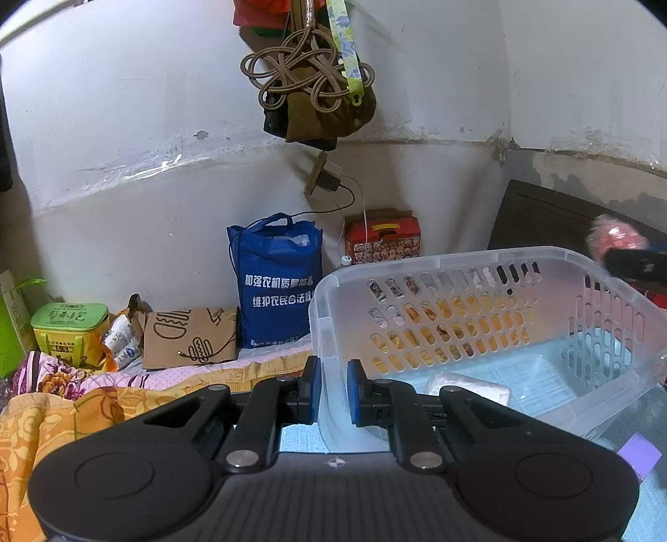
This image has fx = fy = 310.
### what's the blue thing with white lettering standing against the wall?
a tote bag

### distance camera the green tin located at 68,325
Answer in a sentence.
The distance between the lens and the green tin located at 68,325 is 0.664 meters.

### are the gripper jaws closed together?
no, they're apart

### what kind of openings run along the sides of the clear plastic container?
rows of rounded slots

